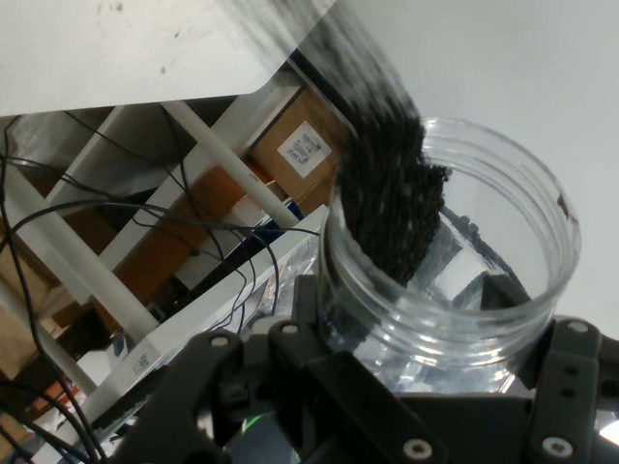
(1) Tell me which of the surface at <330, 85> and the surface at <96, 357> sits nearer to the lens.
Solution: surface at <330, 85>
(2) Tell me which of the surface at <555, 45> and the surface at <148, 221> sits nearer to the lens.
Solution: surface at <555, 45>
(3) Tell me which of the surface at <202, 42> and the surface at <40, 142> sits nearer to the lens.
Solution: surface at <202, 42>
